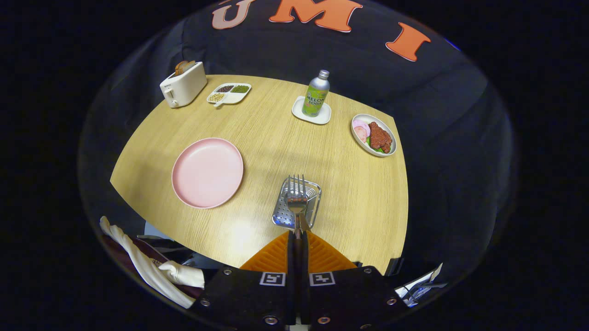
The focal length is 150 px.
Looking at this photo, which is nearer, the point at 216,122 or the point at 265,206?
the point at 265,206

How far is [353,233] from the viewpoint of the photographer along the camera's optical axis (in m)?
0.328

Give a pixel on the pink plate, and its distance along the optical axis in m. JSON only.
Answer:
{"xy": [208, 173], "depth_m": 0.335}

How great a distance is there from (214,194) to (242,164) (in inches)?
4.22

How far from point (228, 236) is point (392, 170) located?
53.3 centimetres

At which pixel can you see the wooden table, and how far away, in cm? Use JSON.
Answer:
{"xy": [359, 207], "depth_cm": 36.3}

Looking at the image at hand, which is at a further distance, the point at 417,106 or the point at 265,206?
the point at 417,106

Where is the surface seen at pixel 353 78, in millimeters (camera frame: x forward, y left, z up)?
(535, -257, 498)

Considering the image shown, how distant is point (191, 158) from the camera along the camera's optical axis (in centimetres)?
33.6

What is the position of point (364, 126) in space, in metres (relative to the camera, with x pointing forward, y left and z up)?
(0.482, -0.236, 0.186)

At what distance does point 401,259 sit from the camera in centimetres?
29.1

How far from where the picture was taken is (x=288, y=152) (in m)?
0.406

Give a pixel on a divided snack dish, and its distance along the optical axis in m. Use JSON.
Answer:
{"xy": [228, 93], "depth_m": 0.454}

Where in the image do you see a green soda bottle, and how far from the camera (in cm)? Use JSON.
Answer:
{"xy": [316, 94], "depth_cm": 37.2}

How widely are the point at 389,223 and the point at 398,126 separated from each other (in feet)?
2.204

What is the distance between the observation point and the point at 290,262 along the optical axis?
84 mm

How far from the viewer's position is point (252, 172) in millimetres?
363

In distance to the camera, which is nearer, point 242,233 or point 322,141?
point 242,233

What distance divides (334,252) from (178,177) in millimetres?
401

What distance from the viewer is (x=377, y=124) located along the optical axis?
48.0 centimetres

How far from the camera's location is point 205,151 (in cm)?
35.5

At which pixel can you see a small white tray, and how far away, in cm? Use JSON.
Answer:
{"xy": [326, 116], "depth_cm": 48.8}

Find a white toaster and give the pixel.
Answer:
[183,85]
